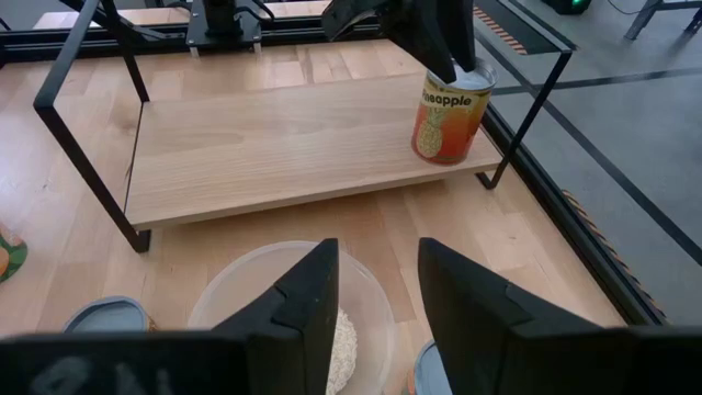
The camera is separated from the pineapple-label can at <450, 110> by thirty-five centimetres.
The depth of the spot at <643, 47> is two hundred seventy-two centimetres.
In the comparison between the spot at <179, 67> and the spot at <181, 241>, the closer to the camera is the spot at <181, 241>.
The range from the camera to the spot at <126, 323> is twenty-eight centimetres.
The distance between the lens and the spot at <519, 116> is two hundred five centimetres.
